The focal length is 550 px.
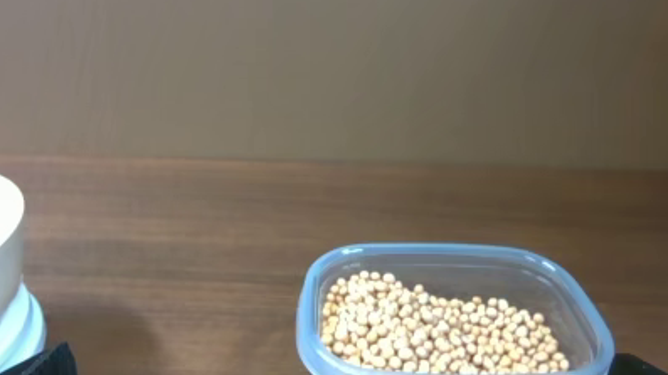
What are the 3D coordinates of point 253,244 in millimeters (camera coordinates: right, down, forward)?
(-70, 50, 476)

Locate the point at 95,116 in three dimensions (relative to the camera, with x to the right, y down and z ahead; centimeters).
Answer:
(-26.8, -7.9, 61.3)

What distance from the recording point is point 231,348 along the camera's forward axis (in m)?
0.362

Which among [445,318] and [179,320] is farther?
[179,320]

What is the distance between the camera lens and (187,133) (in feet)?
2.050

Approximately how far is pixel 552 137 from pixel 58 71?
561 millimetres

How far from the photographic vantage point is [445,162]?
2.122 ft

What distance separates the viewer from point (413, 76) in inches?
23.57

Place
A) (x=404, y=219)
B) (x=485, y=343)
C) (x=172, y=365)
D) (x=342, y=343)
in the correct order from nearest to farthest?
(x=342, y=343) < (x=485, y=343) < (x=172, y=365) < (x=404, y=219)

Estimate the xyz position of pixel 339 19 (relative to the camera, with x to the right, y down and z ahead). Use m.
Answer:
(0.006, -0.177, 0.570)

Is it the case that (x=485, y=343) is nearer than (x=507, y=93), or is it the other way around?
(x=485, y=343)

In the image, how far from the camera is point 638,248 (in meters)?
0.493

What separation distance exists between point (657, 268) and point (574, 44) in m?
0.256

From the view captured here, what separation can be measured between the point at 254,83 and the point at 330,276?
1.089 ft

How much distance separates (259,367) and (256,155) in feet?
1.082

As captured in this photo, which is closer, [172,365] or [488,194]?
[172,365]

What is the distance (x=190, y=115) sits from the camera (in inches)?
24.22

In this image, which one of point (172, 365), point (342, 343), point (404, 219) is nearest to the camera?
point (342, 343)

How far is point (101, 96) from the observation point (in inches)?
23.74

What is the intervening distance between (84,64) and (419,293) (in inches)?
17.78

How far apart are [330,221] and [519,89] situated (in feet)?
0.885

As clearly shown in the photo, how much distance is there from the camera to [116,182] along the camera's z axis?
575 mm

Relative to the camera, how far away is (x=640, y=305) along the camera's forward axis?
41.7cm
